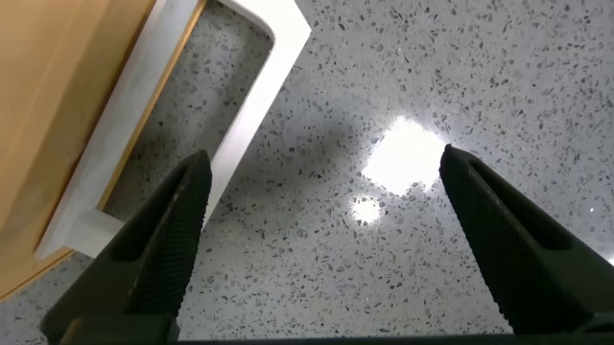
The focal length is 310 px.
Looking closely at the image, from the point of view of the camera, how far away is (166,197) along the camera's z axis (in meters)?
0.091

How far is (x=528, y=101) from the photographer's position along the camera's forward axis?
19.0cm

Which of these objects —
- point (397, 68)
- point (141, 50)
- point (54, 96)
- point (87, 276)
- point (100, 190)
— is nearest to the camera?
point (87, 276)

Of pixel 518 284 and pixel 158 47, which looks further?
pixel 158 47

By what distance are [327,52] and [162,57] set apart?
8.9cm

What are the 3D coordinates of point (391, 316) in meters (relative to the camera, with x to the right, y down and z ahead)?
(0.061, 0.099, 0.209)

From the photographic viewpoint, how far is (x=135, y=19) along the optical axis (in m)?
0.109

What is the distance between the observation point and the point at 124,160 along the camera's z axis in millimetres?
169

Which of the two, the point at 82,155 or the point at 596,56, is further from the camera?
the point at 596,56

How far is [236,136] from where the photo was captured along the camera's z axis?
0.140 metres

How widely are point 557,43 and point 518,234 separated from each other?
0.173 meters

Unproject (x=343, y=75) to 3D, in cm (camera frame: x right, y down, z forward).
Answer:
(2.5, -5.6, 17.9)

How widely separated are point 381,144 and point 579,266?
0.125 m

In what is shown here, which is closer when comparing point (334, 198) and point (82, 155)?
point (82, 155)

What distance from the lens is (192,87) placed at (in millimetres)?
174

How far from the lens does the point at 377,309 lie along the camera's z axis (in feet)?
0.680

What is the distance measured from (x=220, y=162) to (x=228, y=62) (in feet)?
0.214

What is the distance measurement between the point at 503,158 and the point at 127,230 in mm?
210

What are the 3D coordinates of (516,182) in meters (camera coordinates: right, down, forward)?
(0.139, 0.007, 0.199)

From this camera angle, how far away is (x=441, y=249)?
0.203 meters

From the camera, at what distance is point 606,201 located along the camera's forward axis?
206mm

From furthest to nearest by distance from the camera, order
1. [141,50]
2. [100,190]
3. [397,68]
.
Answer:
[397,68]
[100,190]
[141,50]

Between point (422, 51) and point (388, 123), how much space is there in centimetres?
4.6
